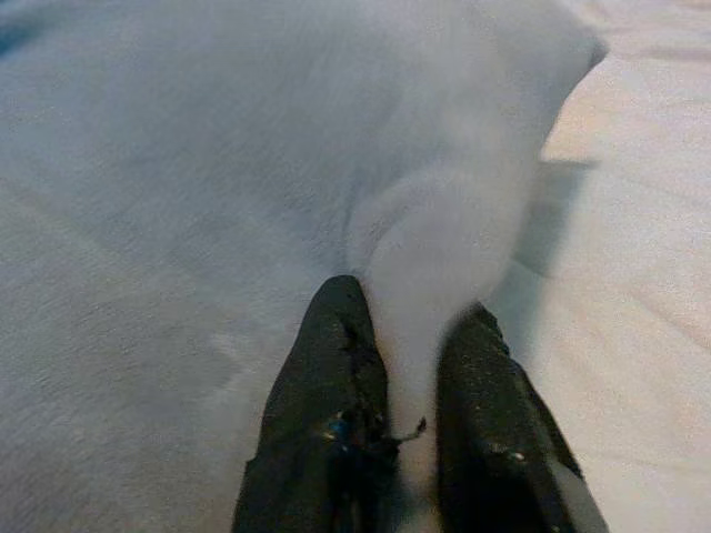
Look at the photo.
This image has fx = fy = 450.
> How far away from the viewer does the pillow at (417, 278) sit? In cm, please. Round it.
About 8 cm
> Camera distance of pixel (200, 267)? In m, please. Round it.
About 0.10 m
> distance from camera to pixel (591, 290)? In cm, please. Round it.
About 23 cm
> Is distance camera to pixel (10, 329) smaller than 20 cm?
Yes
